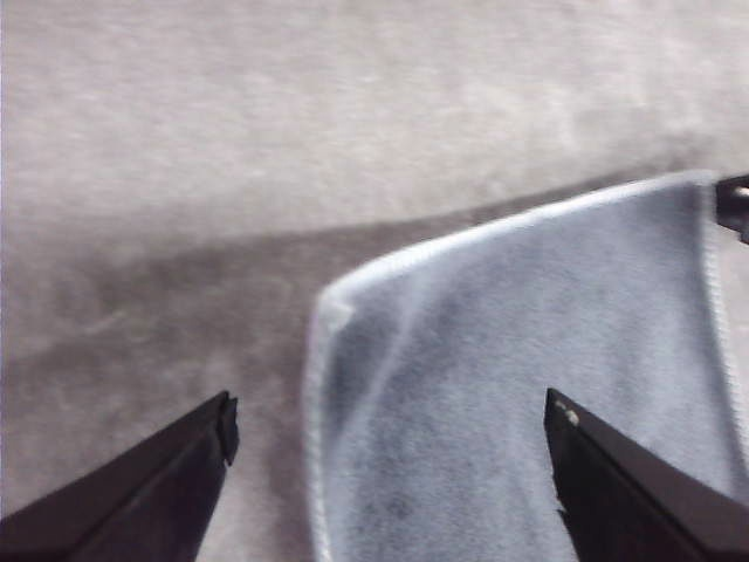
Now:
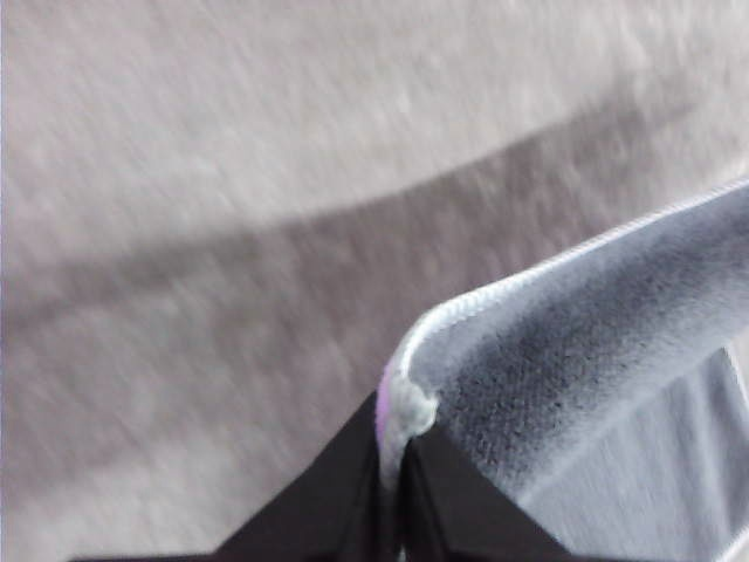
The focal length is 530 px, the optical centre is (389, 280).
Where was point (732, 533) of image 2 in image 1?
out of view
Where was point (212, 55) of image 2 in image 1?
[302, 179]
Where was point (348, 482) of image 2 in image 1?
on the gripper
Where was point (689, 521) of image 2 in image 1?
out of view
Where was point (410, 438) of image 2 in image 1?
on the gripper
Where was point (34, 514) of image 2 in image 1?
out of view
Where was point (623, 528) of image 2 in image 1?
out of view
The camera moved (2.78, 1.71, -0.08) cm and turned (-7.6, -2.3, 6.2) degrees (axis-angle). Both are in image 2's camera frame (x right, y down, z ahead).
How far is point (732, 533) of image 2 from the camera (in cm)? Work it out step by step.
Match in image 1: out of view, so can't triangulate
Estimated depth ≈ 25.0 cm
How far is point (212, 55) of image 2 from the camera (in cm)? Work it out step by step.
Match in image 1: (302, 179)
Lens distortion: small
With the camera's turn undone = (302, 179) rotated by (7.6, 2.3, -6.2) degrees = (307, 114)
Parallax in x = 307 − 212 = 95 px
Pixels from centre = 307 − 389 = -82 px
Depth = (focal length × move right − pixels from centre × move ahead) / parallax = (530 × 2.78 − (-82) × (-0.08)) / 95 = (1473.4 − 6.56) / 95 = 1466.84 / 95 = 15.4 cm
